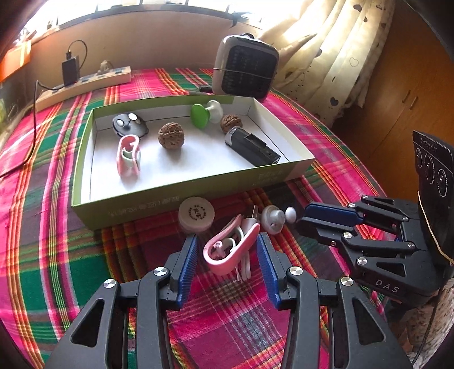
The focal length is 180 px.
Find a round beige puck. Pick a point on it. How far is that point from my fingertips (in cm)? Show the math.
Where the fingertips would meet: at (226, 238), depth ≈ 13.1 cm
Round beige puck: at (196, 214), depth ≈ 12.5 cm
Ahead = object depth - fingertip depth = 12.5 - 13.1 = -0.6 cm
Right of the fingertips ≈ -2.2 cm
Down from the fingertips ≈ -1.9 cm
Straight-line distance = √(ahead² + right² + down²) = √((-0.6)² + (-2.2)² + (-1.9)²) = 3.0 cm
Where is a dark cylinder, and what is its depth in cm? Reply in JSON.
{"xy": [251, 148], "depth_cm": 19.0}
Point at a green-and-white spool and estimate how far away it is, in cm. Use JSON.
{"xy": [205, 113], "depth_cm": 19.6}
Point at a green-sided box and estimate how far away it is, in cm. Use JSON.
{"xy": [182, 196], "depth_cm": 12.9}
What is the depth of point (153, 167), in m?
0.162
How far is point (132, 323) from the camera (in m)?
0.081
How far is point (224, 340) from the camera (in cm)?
9.0
